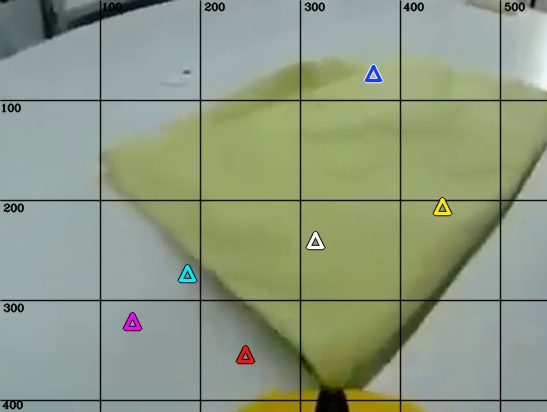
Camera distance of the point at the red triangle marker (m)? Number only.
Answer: 0.134
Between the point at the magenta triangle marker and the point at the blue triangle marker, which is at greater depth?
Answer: point at the blue triangle marker
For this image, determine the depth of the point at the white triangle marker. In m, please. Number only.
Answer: 0.164
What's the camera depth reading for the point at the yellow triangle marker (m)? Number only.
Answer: 0.179
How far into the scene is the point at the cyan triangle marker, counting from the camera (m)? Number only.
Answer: 0.167
